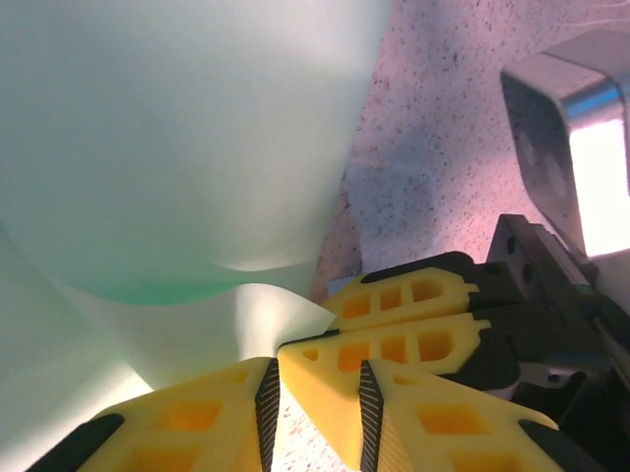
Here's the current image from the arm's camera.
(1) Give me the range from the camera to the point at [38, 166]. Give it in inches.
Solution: 2.8 inches
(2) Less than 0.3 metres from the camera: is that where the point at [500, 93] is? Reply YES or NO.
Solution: YES
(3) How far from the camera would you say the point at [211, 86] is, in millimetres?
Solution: 92 millimetres
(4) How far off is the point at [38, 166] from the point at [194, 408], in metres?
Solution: 0.054 metres
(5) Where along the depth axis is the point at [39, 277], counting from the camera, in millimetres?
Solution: 77 millimetres
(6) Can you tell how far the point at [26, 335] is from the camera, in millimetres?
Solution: 78 millimetres
